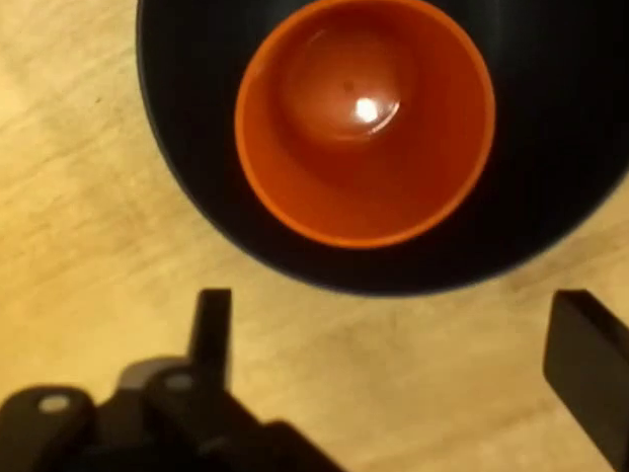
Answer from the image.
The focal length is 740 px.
Q: Judging from the image, how far is the cup at (367, 119) from the bowl at (581, 31)? In millimetres, please.
A: Best guess: 83 millimeters.
Q: How far back from the lens is the cup at (367, 119)? In millimetres, please.
A: Approximately 301 millimeters.
Q: I want to know how far the point at (109, 7) is from the point at (98, 78). In millimetres, please.
A: ~29 millimeters
Q: Is the bowl at (581, 31) in excess of 500 millimeters from the lens?
A: Nope
Q: Compute the depth of the point at (98, 78) in camera coordinates. In millimetres, please.
A: Approximately 310 millimeters.
Q: What's nearer the camera in this picture, the point at (109, 7) or the point at (316, 365)?
A: The point at (109, 7) is the nearer one.
